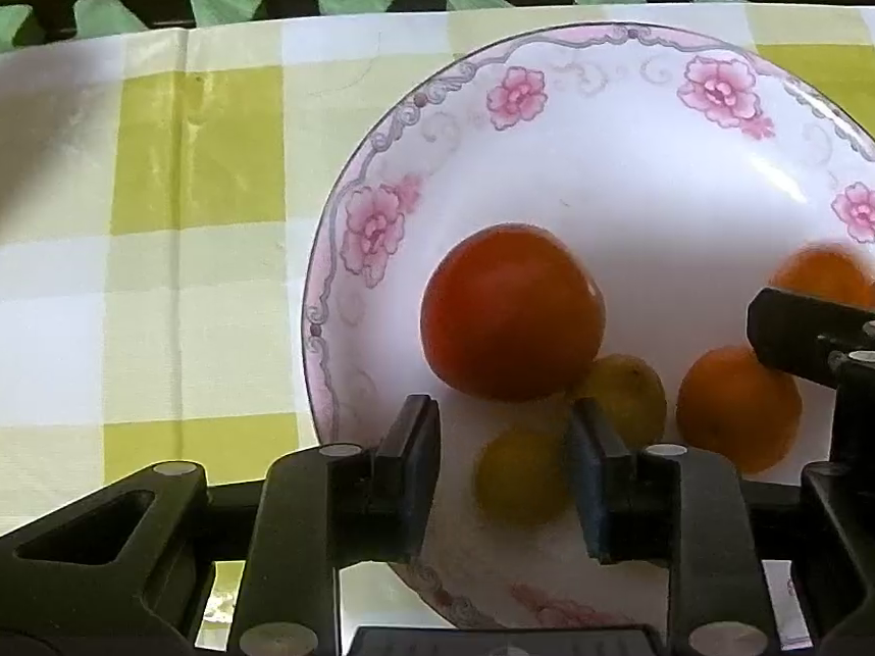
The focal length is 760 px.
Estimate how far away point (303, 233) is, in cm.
21.4
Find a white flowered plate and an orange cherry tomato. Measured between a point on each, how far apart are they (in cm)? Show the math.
White flowered plate: pixel (671, 156), depth: about 23.0 cm
Orange cherry tomato: pixel (512, 317), depth: about 16.8 cm
Offset across the image: about 6.5 cm
Depth offset = 23.0 - 16.8 = 6.2 cm
Total distance = sqrt(offset across the image^2 + depth offset^2) = sqrt(6.5^2 + 6.2^2) = 9.0 cm
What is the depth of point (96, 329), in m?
0.192
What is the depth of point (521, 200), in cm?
21.8
